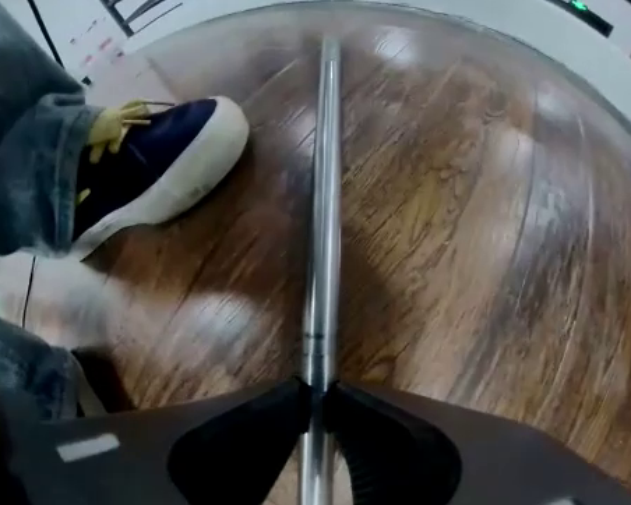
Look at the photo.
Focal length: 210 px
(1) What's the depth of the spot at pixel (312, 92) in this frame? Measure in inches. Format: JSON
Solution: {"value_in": 7.0}
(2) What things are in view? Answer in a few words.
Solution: Metal rod, shoe, jeans, wood-look floor, black gripper fingers
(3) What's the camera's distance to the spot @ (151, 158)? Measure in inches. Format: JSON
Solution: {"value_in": 5.2}
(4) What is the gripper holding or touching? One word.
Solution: Rod
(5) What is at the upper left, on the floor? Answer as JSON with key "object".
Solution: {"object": "shoe"}
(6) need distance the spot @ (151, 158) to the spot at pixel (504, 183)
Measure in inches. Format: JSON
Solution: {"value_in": 10.0}
